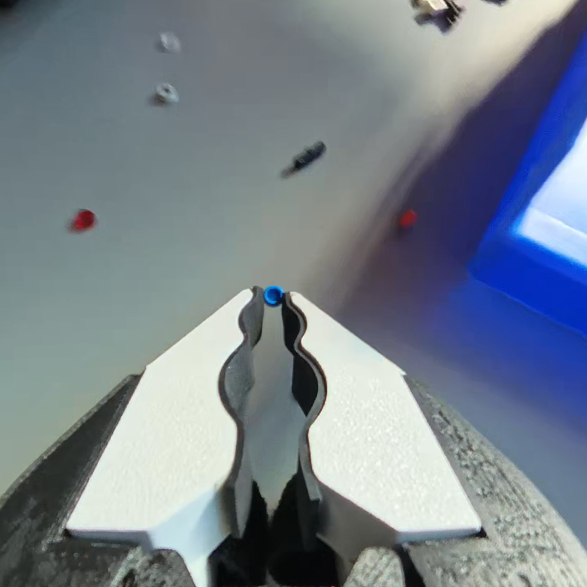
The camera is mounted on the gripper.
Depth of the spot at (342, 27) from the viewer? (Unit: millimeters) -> Depth: 236 mm.
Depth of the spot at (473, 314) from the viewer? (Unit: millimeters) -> Depth: 173 mm.
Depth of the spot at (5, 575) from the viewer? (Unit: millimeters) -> Depth: 52 mm.
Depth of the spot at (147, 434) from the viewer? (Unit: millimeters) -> Depth: 76 mm.
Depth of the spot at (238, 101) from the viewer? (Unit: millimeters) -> Depth: 210 mm.
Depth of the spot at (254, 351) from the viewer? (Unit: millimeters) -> Depth: 160 mm.
